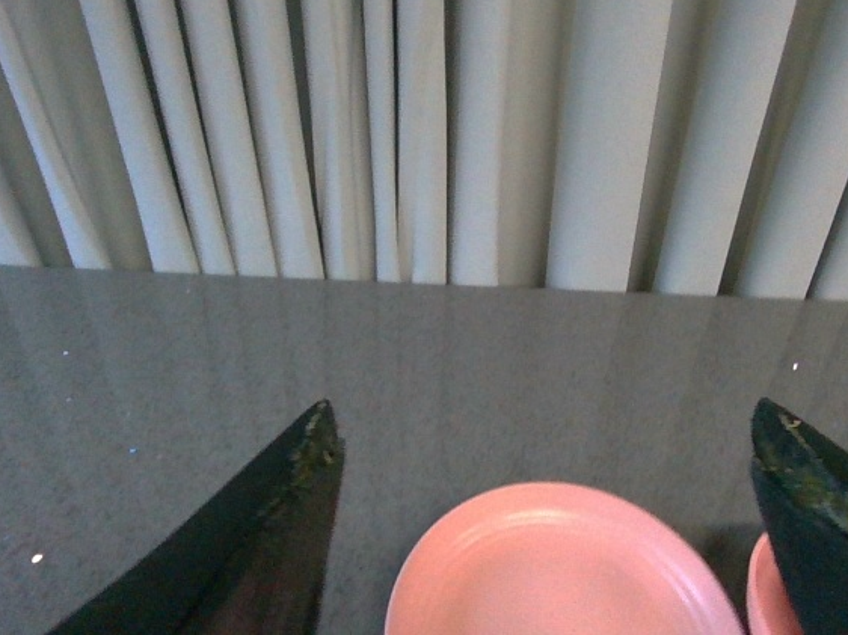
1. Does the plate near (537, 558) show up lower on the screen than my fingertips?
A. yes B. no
A
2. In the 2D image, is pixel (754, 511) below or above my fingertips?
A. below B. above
A
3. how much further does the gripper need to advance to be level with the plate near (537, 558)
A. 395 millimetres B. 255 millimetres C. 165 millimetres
C
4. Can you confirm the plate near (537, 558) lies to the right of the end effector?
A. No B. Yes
B
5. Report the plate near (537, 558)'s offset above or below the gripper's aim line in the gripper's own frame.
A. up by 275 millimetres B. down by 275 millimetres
B
